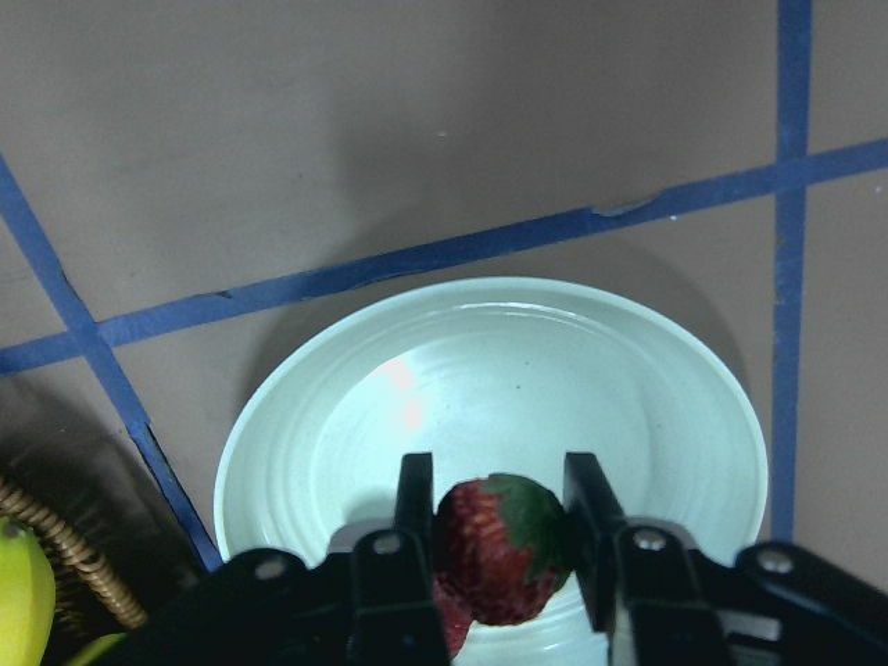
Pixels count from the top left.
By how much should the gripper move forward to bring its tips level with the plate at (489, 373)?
7.0 cm.
